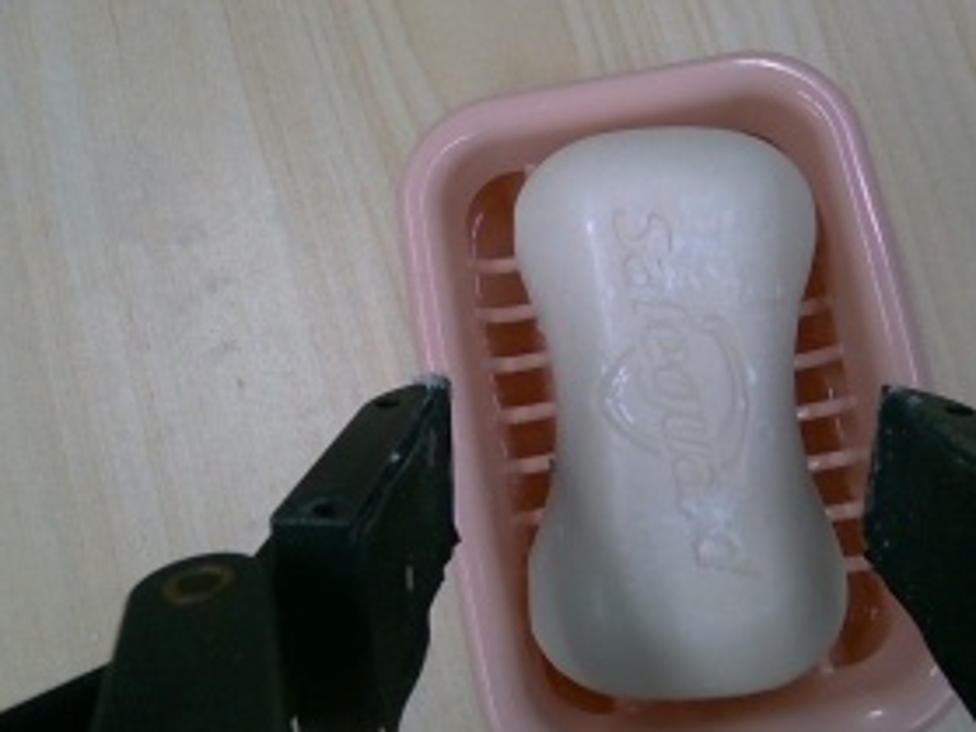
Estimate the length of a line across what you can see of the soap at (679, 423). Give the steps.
Actual size ≈ 9.1 cm
Opposite edges: (668, 129), (691, 700)
Size in the image = sqrt((691 - 668)^2 + (700 - 129)^2) = 571 px
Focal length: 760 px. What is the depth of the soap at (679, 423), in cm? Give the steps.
Distance from the camera = focal length * actual size / size in the image = 760 * 9.1 / 571 = 12.1 cm
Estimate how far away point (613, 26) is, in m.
0.174
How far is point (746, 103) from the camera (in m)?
0.140
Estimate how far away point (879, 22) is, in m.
0.173
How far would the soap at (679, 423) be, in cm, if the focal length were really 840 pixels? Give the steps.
Distance from the camera = focal length * actual size / size in the image = 840 * 9.1 / 571 = 13.4 cm
